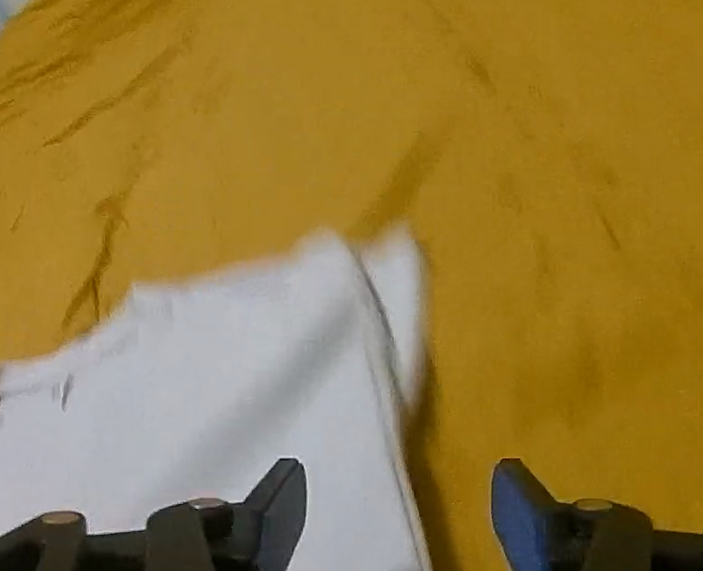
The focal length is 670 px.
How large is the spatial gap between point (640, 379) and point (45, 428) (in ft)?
1.152

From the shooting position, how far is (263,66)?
0.677 metres

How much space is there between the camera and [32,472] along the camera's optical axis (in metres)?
0.374

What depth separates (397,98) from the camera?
1.565 feet

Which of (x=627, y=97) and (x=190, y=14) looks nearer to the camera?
(x=627, y=97)

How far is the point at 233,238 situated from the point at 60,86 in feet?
3.138

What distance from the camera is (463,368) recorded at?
0.265 m

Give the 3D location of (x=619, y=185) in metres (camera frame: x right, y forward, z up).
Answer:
(0.125, 0.302, 0.049)

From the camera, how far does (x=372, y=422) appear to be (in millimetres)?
273

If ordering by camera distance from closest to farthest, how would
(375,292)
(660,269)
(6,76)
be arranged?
(660,269) < (375,292) < (6,76)

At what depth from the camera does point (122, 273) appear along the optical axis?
0.492m

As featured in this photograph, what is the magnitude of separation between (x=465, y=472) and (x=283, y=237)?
0.730ft

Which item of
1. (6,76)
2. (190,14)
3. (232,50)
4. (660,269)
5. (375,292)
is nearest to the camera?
(660,269)

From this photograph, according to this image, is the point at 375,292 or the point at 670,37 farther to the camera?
the point at 670,37

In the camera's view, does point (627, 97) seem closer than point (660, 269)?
No

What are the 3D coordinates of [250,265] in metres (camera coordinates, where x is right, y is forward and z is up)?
(-0.061, 0.409, 0.013)

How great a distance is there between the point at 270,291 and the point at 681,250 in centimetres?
21.8

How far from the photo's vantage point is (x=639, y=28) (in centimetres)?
40.9

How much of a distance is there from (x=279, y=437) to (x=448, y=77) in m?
0.290

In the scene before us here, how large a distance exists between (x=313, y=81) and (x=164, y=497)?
0.394 meters

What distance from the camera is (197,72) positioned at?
2.576 ft

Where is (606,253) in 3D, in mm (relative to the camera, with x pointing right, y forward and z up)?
(107, 273, 15)

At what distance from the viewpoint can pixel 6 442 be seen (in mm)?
412
